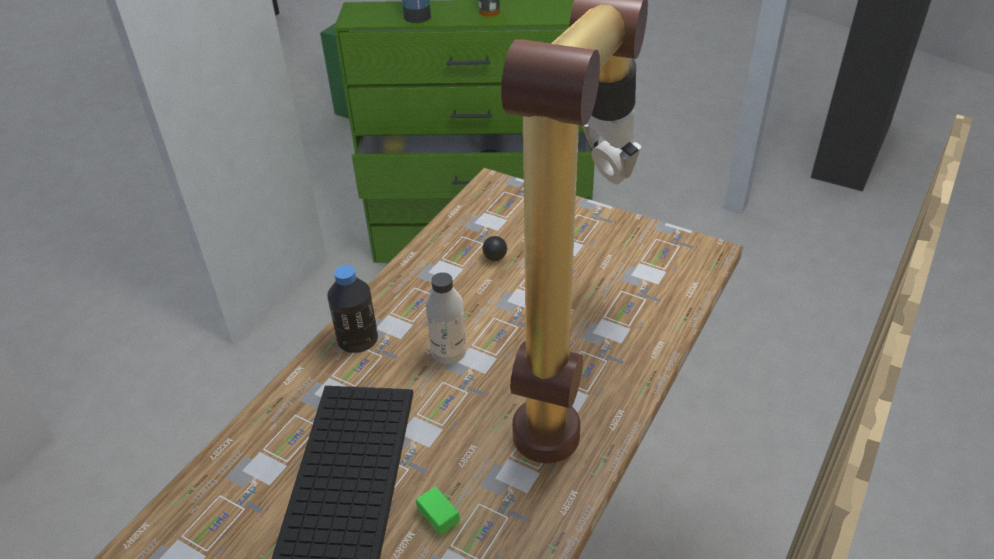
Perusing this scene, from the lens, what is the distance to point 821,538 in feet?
2.335

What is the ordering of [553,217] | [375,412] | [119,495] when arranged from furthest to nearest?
[119,495], [375,412], [553,217]

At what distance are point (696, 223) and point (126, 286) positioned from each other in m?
1.986

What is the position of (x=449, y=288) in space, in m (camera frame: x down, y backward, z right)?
(0.013, -1.181, -0.067)

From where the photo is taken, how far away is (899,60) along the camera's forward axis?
2765mm

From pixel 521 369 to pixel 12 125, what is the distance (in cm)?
345.6

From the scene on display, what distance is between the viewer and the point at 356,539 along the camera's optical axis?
102.7 cm

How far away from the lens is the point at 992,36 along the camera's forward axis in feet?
11.988

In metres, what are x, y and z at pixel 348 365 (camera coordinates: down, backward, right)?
(0.130, -1.266, -0.225)

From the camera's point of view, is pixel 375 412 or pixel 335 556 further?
pixel 375 412

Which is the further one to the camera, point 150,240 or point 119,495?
point 150,240

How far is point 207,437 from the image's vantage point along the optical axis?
2.347 metres

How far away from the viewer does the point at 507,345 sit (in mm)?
1287

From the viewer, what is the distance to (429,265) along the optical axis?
4.703ft

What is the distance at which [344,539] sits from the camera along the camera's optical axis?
1.031 m

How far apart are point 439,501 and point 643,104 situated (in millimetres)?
2859

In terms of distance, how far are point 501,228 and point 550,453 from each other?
1.691 feet
